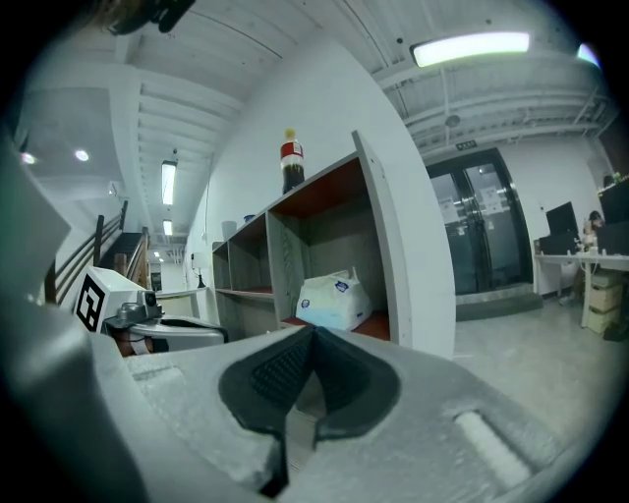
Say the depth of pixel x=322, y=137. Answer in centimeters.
40.0cm

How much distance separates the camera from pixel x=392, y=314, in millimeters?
167mm

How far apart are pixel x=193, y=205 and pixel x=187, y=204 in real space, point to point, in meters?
0.202m

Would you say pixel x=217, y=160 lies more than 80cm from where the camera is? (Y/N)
Y

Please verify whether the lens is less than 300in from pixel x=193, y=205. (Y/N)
Y

